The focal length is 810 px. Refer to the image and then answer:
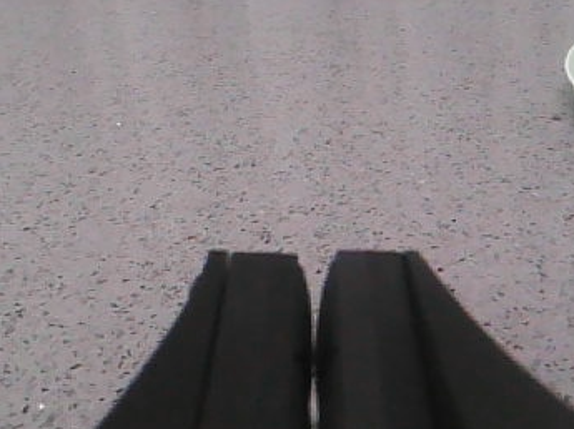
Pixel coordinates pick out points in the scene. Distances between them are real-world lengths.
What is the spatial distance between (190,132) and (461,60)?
0.162 m

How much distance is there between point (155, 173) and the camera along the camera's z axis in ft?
1.172

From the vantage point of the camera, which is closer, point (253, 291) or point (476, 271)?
point (253, 291)

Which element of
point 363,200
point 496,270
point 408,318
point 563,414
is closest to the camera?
point 563,414

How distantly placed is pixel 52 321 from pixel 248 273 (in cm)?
17.8

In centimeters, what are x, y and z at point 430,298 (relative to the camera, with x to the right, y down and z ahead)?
(1.8, 1.0, 10.2)

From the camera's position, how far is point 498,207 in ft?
1.003

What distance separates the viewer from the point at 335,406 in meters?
0.088

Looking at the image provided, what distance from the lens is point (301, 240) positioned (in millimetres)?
298

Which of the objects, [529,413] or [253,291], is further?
[253,291]

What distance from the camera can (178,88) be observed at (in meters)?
0.448

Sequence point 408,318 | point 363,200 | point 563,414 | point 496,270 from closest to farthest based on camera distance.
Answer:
point 563,414
point 408,318
point 496,270
point 363,200

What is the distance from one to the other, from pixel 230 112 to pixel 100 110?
0.233ft

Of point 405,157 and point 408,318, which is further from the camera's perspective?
point 405,157

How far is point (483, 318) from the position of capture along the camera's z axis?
0.247m

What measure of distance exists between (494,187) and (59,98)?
0.249m

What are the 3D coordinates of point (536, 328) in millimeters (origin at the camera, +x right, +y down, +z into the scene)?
(73, 33, 244)

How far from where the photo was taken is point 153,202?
335 millimetres

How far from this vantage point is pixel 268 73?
457 mm

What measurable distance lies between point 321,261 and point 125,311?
0.220 ft

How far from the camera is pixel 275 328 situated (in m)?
0.097

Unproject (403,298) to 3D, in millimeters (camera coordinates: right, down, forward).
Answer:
(15, 11, 106)
